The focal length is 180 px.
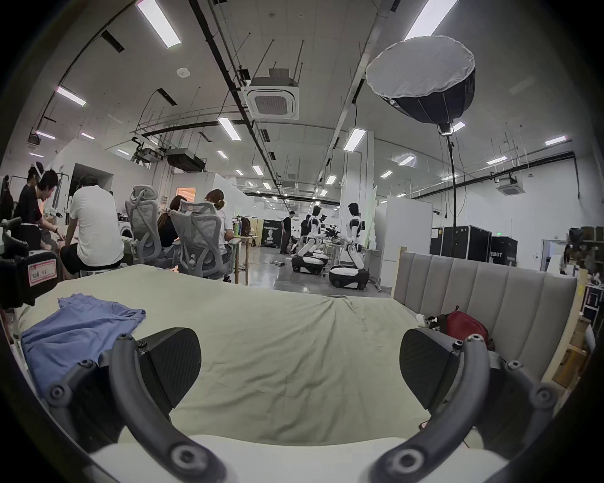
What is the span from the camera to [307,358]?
480 mm

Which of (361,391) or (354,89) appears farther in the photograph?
(354,89)

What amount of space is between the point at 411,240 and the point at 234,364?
3.40 metres

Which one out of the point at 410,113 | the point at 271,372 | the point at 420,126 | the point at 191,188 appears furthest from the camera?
the point at 191,188

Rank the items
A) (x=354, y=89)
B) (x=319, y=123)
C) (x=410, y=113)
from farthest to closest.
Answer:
(x=319, y=123) > (x=354, y=89) > (x=410, y=113)

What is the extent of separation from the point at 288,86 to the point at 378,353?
347.0 centimetres

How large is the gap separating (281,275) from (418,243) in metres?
2.83

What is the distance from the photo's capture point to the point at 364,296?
2.68 meters

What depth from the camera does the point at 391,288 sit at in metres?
3.02

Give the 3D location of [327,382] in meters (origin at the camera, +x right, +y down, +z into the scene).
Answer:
(0.067, 0.372, 0.374)

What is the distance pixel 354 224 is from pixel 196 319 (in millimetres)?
2822

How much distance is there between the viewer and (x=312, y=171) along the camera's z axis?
818.7 centimetres

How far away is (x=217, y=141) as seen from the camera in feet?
21.27

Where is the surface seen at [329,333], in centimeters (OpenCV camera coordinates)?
(10.9, 36.4, 64.7)

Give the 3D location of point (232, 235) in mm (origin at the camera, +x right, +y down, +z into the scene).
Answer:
(-709, -69, 1752)

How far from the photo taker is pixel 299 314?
798 mm

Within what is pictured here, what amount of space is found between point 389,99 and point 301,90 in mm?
4761

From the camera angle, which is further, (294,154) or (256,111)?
(294,154)

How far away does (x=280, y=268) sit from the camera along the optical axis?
4.31 metres

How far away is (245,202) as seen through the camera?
839.7 centimetres

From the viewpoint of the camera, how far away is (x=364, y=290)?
3034 mm

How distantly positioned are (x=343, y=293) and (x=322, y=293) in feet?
1.20

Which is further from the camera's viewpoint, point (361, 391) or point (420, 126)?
point (420, 126)
